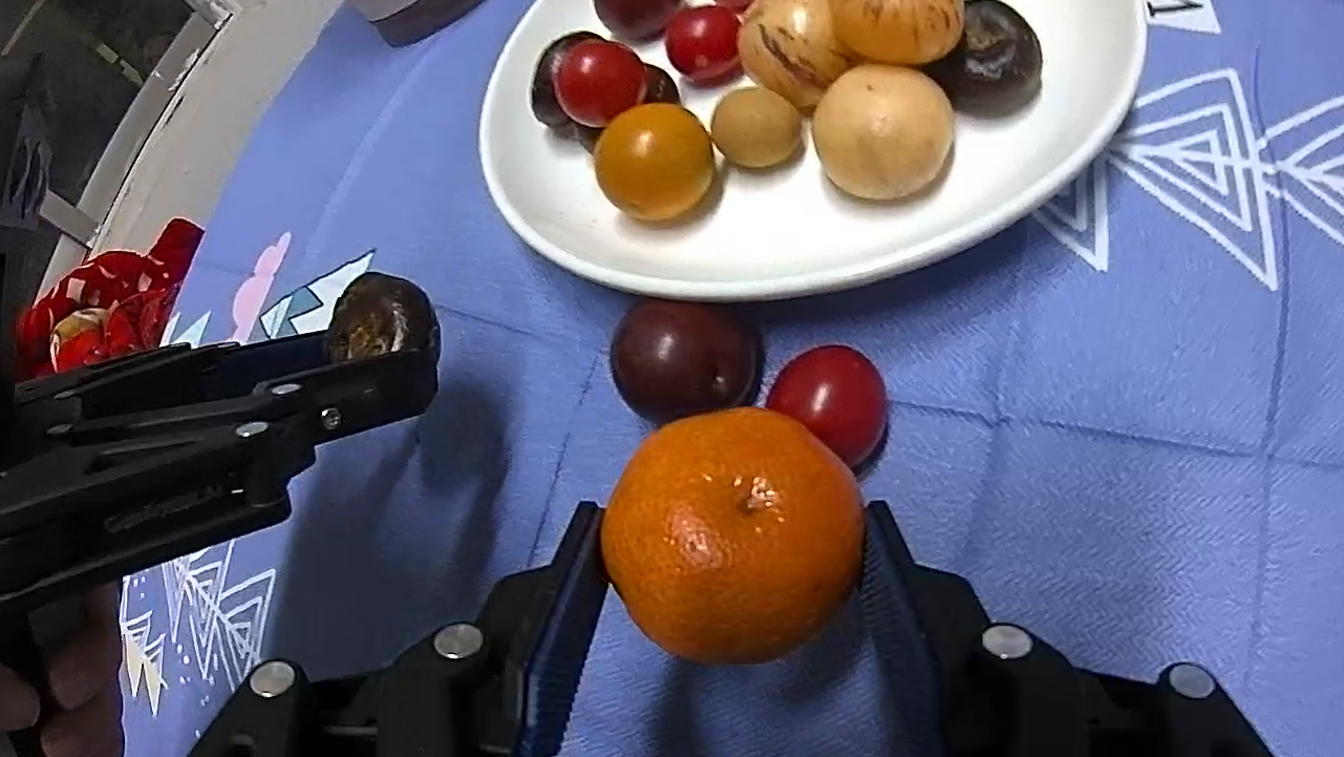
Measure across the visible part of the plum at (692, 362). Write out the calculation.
Physical size ≈ 4.3 cm
Edges: (609, 362), (763, 362)
Apparent size = 763 - 609 = 154 px
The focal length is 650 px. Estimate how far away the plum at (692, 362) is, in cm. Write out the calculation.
Distance = focal length · physical size / apparent size = 650 · 4.3 / 154 = 18.1 cm
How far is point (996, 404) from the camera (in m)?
0.166
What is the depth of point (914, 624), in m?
0.084
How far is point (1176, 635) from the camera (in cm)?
12.6
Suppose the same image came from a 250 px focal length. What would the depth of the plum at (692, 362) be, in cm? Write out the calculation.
Distance = focal length · physical size / apparent size = 250 · 4.3 / 154 = 7.0 cm
